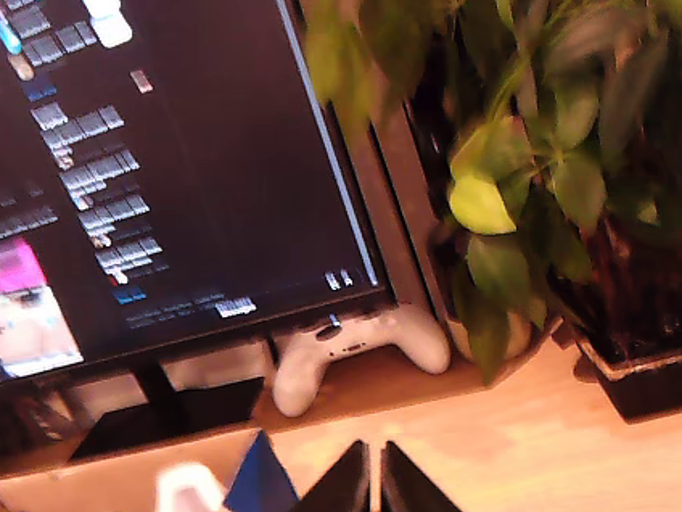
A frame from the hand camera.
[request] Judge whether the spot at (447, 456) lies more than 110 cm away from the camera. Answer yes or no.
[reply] No.
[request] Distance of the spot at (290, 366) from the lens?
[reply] ~63.8 cm.
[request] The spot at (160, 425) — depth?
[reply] ~68.5 cm.
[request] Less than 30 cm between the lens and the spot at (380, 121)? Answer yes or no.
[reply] No.
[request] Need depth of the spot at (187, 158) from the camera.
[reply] ~49.3 cm.
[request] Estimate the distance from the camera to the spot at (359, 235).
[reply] ~48.4 cm.
